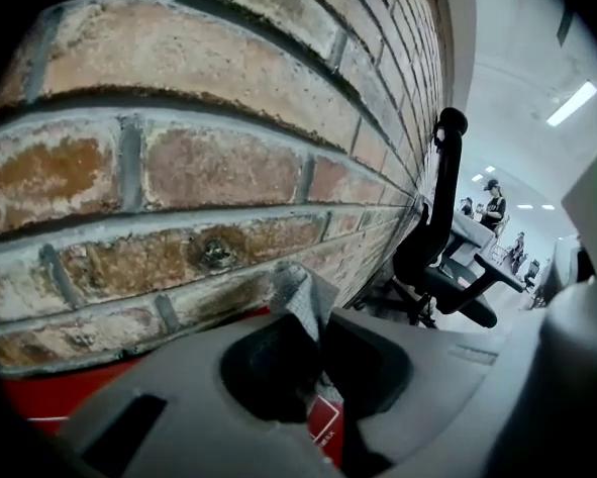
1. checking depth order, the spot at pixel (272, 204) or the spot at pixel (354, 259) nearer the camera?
the spot at pixel (272, 204)
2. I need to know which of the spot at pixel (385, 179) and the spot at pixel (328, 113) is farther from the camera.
the spot at pixel (385, 179)
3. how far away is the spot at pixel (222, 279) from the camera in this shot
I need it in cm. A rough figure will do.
12 cm
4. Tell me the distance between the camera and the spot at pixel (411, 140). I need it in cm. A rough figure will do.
29 cm
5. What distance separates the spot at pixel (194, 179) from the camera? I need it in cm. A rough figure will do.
7 cm
